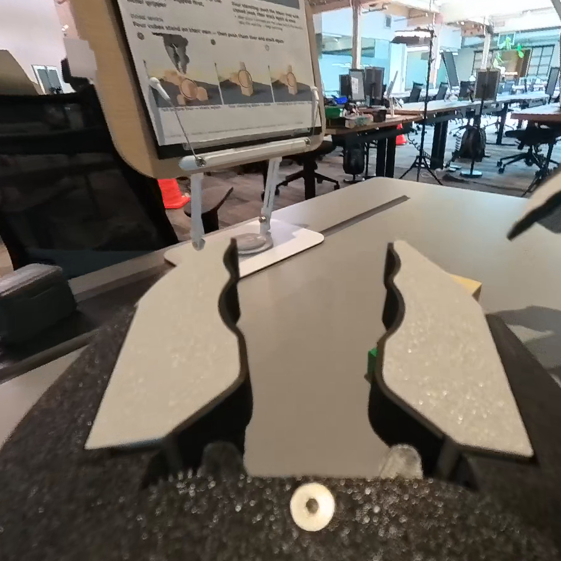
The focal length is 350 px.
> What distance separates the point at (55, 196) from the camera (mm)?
853 mm.
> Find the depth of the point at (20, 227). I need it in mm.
950 mm.
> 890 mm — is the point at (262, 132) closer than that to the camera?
Yes.
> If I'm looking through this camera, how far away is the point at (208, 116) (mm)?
426 mm.
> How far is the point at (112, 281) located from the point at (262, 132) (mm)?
291 mm.
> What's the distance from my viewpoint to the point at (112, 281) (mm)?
507 mm.
